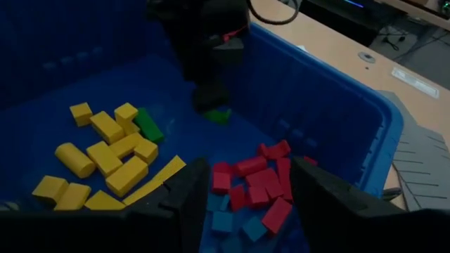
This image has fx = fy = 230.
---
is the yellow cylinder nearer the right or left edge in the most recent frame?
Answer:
Left.
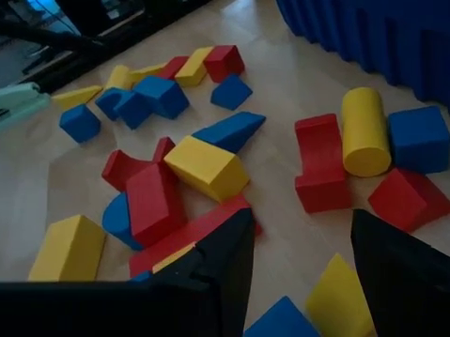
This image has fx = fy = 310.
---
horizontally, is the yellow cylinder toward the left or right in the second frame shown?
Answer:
Right.
